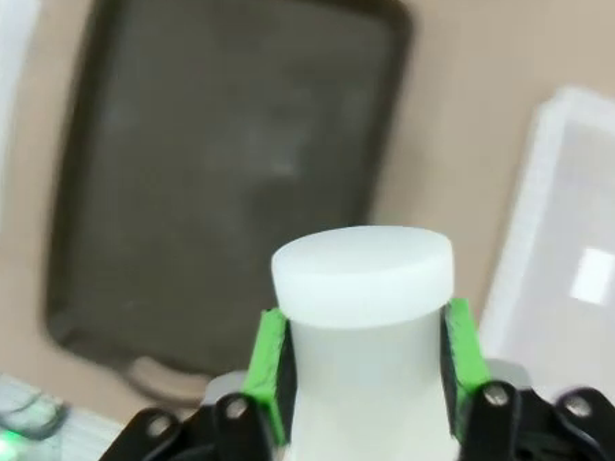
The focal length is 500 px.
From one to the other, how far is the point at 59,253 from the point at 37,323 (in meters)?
0.099

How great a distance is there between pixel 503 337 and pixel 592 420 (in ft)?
1.240

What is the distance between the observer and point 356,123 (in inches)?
16.37

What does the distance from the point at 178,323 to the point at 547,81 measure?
41.1 centimetres

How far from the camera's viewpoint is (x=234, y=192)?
0.434 meters

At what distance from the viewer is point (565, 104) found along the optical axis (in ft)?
1.104

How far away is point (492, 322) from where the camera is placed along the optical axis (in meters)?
0.434

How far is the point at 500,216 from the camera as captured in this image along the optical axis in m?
0.423

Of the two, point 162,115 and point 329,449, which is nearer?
point 329,449

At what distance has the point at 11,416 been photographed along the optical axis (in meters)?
0.664

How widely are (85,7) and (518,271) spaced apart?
484 millimetres

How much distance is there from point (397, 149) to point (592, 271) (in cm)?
22.7

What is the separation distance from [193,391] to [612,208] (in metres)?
0.447

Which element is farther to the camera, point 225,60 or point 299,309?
point 225,60

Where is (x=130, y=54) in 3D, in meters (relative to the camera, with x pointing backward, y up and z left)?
(-0.420, 0.160, 0.166)

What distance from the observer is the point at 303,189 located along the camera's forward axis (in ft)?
1.408

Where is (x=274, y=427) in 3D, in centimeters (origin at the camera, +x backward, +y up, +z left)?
(-11.3, -4.7, 0.9)

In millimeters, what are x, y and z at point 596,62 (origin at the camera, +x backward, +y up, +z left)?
(-390, 159, -267)

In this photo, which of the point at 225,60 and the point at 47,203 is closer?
the point at 225,60

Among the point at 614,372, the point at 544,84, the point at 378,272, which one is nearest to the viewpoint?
the point at 378,272

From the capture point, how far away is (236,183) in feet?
1.420

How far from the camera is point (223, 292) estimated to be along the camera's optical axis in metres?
0.452

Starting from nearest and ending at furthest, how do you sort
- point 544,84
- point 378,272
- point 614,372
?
point 378,272, point 544,84, point 614,372
